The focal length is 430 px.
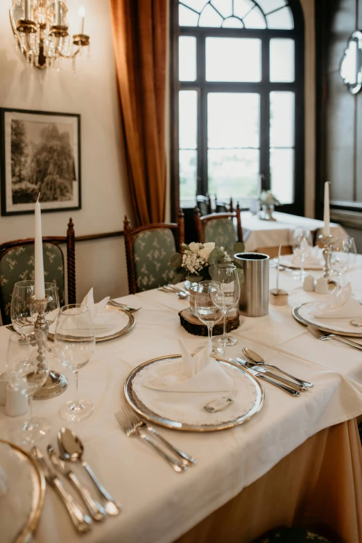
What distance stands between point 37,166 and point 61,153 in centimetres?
20

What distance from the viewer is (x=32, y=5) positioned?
2371mm

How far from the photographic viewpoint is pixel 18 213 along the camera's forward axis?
265 centimetres

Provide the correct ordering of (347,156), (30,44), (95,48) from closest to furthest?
1. (30,44)
2. (95,48)
3. (347,156)

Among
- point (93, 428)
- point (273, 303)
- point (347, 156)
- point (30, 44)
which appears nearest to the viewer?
point (93, 428)

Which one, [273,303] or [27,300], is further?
[273,303]

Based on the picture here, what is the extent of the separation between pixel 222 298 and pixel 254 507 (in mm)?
540

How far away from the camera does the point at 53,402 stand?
102cm

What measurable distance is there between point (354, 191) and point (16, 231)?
3634 millimetres

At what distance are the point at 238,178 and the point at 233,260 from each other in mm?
3723

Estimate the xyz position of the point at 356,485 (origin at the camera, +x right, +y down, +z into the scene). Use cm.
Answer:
(45, 55, 111)

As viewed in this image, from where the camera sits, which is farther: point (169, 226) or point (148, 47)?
point (148, 47)

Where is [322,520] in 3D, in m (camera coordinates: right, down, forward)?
(0.37, 0.65, 1.12)

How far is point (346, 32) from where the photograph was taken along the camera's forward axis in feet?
15.3

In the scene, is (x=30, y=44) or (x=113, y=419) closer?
(x=113, y=419)

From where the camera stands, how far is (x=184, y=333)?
1474 mm

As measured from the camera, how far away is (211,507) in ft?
2.65

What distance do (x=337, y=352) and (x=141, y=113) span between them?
2491 millimetres

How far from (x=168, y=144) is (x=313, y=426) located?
2.82 meters

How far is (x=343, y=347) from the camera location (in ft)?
4.31

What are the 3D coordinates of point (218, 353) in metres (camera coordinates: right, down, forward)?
(0.11, 0.24, 1.29)

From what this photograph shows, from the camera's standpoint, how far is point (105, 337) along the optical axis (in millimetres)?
1395

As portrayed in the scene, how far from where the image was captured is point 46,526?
25.8 inches
